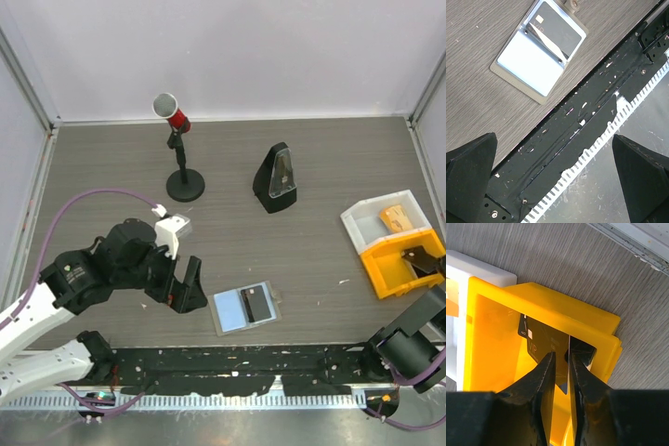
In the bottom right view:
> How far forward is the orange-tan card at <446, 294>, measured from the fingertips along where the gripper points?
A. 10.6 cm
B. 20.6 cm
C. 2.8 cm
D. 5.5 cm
A
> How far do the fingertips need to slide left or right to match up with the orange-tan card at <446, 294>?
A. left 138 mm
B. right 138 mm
A
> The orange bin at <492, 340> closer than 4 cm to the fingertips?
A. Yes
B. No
B
